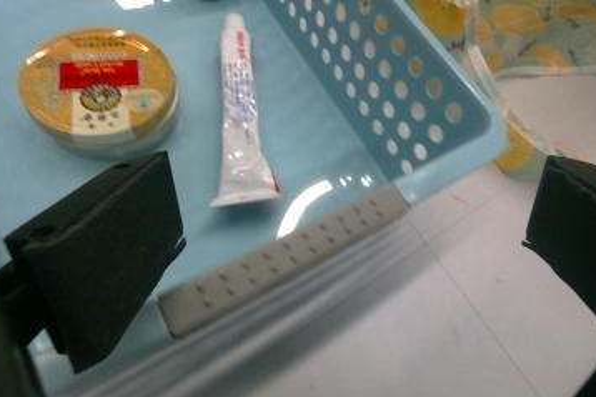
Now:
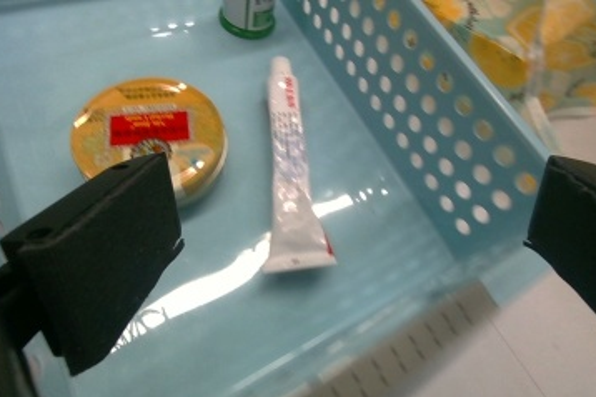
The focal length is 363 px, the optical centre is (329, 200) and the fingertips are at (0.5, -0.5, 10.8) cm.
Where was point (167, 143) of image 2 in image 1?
[117, 88]
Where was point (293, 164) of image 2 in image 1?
[243, 110]
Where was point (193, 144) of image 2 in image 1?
[143, 89]
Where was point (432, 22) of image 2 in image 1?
out of view
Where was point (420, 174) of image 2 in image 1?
[368, 121]
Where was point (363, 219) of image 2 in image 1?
[312, 164]
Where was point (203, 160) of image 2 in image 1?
[153, 104]
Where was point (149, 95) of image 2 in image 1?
[98, 44]
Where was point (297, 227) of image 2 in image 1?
[245, 168]
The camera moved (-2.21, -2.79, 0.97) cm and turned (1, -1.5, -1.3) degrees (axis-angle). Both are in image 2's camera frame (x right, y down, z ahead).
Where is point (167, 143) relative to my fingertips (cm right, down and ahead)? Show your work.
Same point in image 1: (117, 88)
Lens distortion: small
Corrected for the turn = (117, 88) rotated by (-1, 1.5, 1.3) degrees = (133, 92)
Parallax in y = 92 − 143 = -51 px
Pixels from centre = 92 − 200 = -108 px
Depth = (focal length × move down − pixels from centre × move ahead) / parallax = (363 × (-2.79) − (-108) × 0.97) / (-51) = (-1012.77 − (-104.76)) / (-51) = -908.01 / (-51) = 17.8 cm
Right of the camera = (x − centre x) × depth / focal length = (167 − 329) × 17.8 / 363 = -7.9 cm
Down from the camera = (y − centre y) × depth / focal length = (143 − 200) × 17.8 / 363 = -2.8 cm
Offset = (right, down, depth) − fingertips = (-7.9, -2.8, 17.8) − (0.5, -0.5, 10.8) = (-8.4, -2.3, 7.0) cm
Between the fingers? no
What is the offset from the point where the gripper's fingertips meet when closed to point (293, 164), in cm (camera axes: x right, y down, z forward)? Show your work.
Same point in image 1: (243, 110)
Lens distortion: small
Corrected for the turn = (243, 110) rotated by (-1, 1.5, 1.3) degrees = (255, 115)
Parallax in y = 115 − 164 = -49 px
Pixels from centre = 115 − 200 = -85 px
Depth = (focal length × move down − pixels from centre × move ahead) / parallax = (363 × (-2.79) − (-85) × 0.97) / (-49) = (-1012.77 − (-82.45)) / (-49) = -930.32 / (-49) = 19.0 cm
Right of the camera = (x − centre x) × depth / focal length = (293 − 329) × 19.0 / 363 = -1.9 cm
Down from the camera = (y − centre y) × depth / focal length = (164 − 200) × 19.0 / 363 = -1.9 cm
Offset = (right, down, depth) − fingertips = (-1.9, -1.9, 19.0) − (0.5, -0.5, 10.8) = (-2.4, -1.4, 8.2) cm
Between the fingers? no
